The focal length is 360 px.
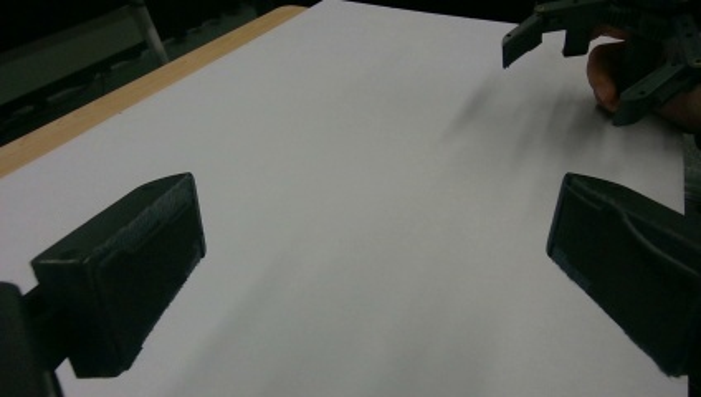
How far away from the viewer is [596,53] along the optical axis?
313 millimetres

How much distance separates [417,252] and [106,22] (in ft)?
6.204

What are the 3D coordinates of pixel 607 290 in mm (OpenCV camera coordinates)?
(51, 18, 71)

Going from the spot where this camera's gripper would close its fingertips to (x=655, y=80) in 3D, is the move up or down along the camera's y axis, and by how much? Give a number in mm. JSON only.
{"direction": "up", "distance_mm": 74}

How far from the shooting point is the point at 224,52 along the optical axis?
1.763ft

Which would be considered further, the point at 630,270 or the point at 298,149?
the point at 298,149

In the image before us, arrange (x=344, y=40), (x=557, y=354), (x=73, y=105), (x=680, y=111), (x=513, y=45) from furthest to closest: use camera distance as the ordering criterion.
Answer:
(x=73, y=105) → (x=344, y=40) → (x=680, y=111) → (x=513, y=45) → (x=557, y=354)

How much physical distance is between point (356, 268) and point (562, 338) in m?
0.124

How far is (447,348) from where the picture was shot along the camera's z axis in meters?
0.196

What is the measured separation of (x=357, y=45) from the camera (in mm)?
483

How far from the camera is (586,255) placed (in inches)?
2.96

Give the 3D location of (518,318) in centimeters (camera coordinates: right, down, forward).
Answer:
(9.6, 6.9, 20.5)

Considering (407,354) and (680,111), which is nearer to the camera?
(407,354)

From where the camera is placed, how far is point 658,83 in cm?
21.3

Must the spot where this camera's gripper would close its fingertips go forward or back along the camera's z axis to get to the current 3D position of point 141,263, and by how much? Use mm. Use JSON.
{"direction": "back", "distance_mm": 45}

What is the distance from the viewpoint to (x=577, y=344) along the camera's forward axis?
0.192 metres

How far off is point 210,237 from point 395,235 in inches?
5.31

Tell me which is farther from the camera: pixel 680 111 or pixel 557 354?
pixel 680 111

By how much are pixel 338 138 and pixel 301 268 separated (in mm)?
146

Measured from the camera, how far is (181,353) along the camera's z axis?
20.3 centimetres

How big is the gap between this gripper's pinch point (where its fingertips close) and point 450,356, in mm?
124

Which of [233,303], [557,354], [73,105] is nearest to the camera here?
[557,354]

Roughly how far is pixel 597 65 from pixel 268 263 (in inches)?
12.66

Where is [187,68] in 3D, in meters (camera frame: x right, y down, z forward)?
(-0.230, -0.184, 0.504)

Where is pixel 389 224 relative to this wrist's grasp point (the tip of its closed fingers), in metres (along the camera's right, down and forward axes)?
(0.018, 0.016, 0.149)

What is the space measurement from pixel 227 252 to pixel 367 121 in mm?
185

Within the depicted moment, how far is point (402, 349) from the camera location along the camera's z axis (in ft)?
0.646
